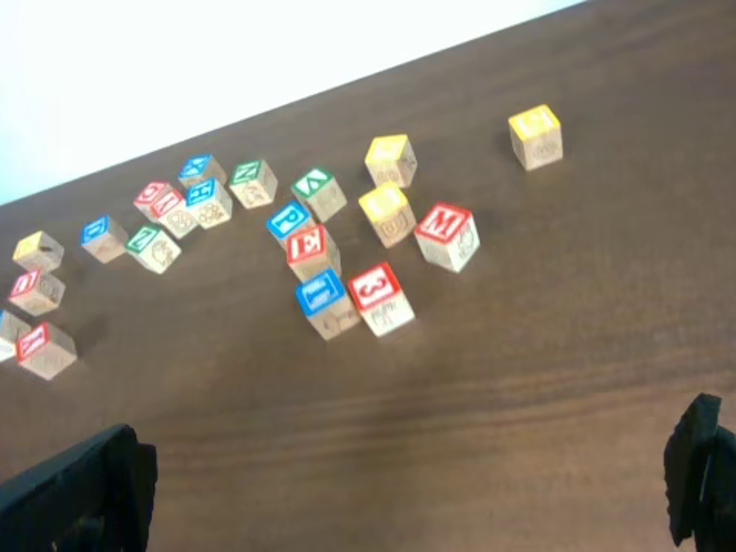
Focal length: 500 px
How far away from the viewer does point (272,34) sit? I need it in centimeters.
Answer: 52.2 centimeters
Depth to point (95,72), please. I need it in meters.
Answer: 0.555 meters
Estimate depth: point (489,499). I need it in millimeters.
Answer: 249 millimeters
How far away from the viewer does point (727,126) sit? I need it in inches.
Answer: 13.2 inches
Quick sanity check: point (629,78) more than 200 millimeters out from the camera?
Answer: yes
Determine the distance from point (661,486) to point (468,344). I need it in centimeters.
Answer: 12.4 centimeters
